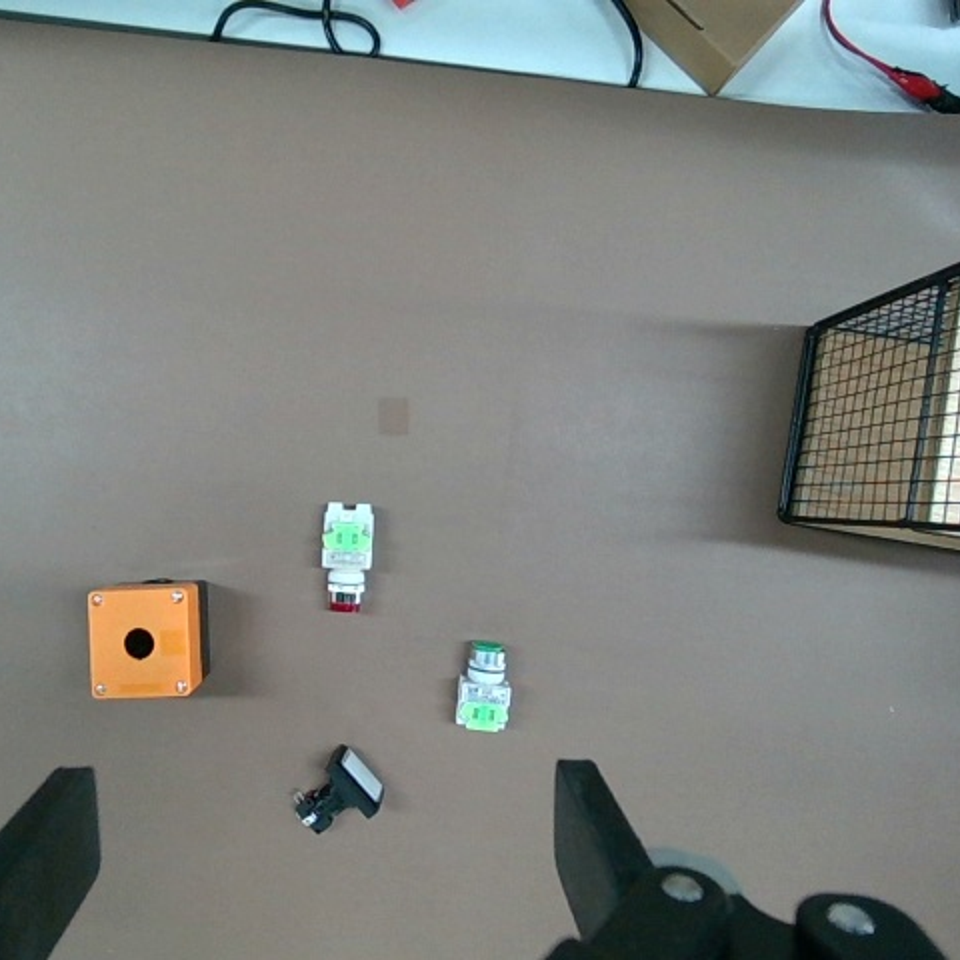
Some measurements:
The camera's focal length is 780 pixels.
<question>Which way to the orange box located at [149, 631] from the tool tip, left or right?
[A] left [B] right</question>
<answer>A</answer>
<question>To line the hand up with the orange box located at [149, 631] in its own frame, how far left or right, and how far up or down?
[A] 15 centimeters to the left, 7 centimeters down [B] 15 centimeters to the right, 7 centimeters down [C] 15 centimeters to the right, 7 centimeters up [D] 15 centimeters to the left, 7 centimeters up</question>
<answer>A</answer>
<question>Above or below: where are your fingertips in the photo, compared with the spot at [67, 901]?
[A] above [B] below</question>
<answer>A</answer>
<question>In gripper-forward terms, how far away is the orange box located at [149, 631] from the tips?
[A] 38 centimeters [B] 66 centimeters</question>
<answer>A</answer>
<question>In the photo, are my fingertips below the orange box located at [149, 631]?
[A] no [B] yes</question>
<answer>B</answer>
